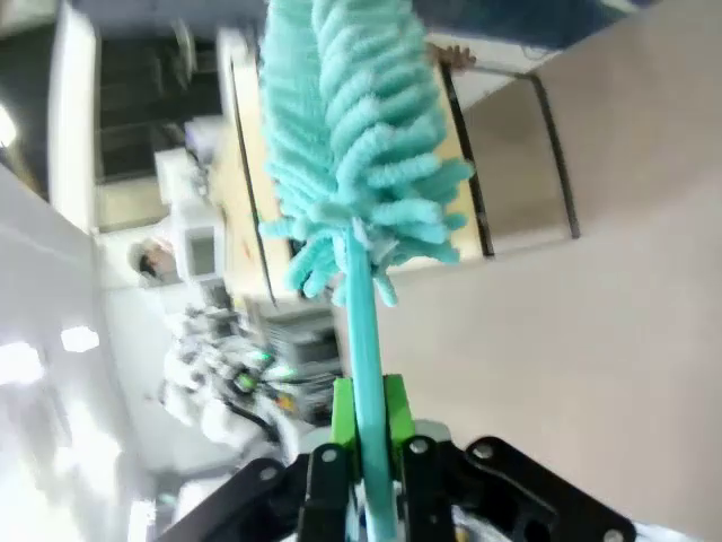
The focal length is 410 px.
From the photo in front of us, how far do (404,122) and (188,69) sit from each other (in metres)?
5.011

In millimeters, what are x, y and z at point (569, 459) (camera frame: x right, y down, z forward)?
(342, 279, 554)

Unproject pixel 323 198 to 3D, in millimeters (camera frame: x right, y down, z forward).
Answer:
(-11, -31, 147)

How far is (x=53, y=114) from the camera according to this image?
3.551m

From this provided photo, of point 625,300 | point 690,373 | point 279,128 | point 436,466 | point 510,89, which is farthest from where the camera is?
point 510,89

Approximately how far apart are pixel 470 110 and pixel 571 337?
400 mm

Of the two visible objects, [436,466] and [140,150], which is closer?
[436,466]

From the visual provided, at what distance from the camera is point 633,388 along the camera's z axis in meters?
0.431

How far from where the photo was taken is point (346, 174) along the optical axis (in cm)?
13.8

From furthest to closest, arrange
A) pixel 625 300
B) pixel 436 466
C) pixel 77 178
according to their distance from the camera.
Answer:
pixel 77 178, pixel 625 300, pixel 436 466

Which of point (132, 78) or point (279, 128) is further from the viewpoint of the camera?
point (132, 78)

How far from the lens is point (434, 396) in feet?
3.196

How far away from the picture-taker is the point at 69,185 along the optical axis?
380.9 cm

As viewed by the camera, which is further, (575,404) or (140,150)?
(140,150)

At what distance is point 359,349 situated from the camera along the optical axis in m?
0.130

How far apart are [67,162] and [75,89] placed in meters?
0.882

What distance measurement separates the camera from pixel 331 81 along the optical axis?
0.464ft

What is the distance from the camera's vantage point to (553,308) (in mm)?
557

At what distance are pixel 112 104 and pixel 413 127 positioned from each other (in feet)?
16.627

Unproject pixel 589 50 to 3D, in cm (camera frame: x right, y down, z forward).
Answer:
(28.0, -27.8, 37.8)

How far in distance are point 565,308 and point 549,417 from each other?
0.629ft

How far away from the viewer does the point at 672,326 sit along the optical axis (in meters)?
0.366

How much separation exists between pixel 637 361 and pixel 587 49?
15.25 inches
